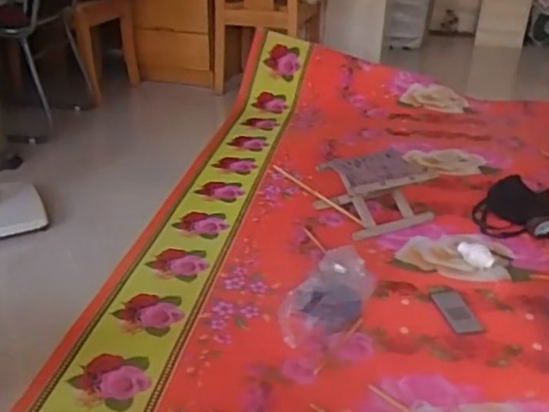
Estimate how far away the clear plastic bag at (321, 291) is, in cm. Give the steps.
Edges: (363, 260), (287, 344)
Real size ≈ 27.1 cm
Apparent size = √((363 - 287)² + (344 - 260)²) = 113 px
Focal length ≈ 610 px
Depth = focal length × real size / apparent size = 610 × 27.1 / 113 = 146.3 cm
